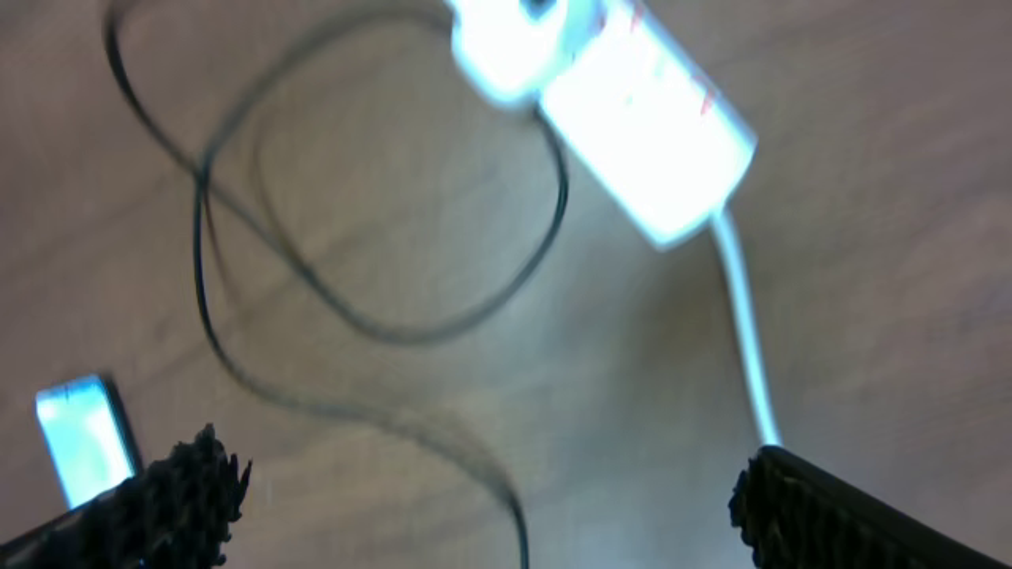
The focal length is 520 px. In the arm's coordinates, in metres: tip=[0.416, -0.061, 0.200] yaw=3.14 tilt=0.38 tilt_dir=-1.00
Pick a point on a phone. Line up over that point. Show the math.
Phone: pixel (79, 408)
Where the gripper would land: (579, 305)
Error right in the image ≈ -0.370 m
Error up in the image ≈ -0.093 m
Image right, in the arm's axes = (cos(yaw), sin(yaw)) = (cos(3.14), sin(3.14)) = (-1.000, 0.002)
Image up, in the arm's axes = (-sin(yaw), cos(yaw)) = (-0.002, -1.000)
Move = error right · image right + error up · image up = -0.370 · (-1.000, 0.002) + (-0.093) · (-0.002, -1.000) = (0.370, 0.092) m
New position = tip + move = (0.416, -0.061) + (0.370, 0.092) = (0.786, 0.031) m
Distance to move = √(0.370² + 0.092²) = 0.381 m
Lined up before the move (within 0.02 m)? 0.381 ≥ 0.02, so no
